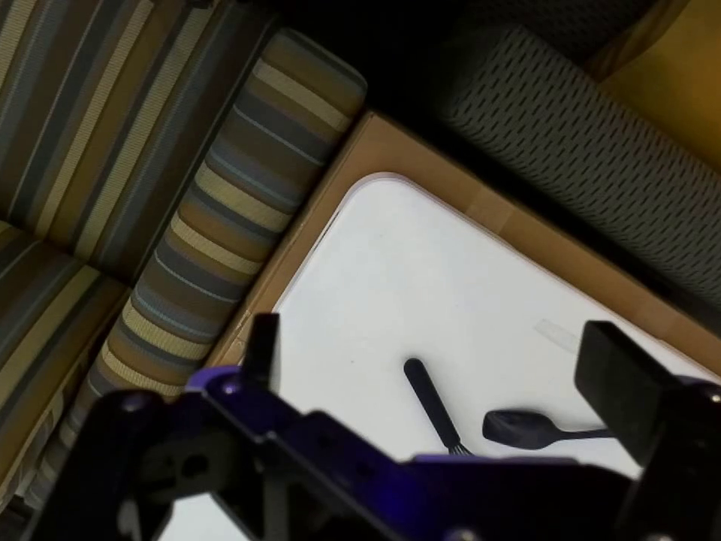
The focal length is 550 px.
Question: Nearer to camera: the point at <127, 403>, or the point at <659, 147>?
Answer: the point at <127, 403>

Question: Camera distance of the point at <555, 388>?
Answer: 67.4 cm

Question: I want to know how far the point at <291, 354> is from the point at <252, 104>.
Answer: 29.0 cm

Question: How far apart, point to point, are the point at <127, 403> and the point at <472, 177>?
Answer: 56.1 cm

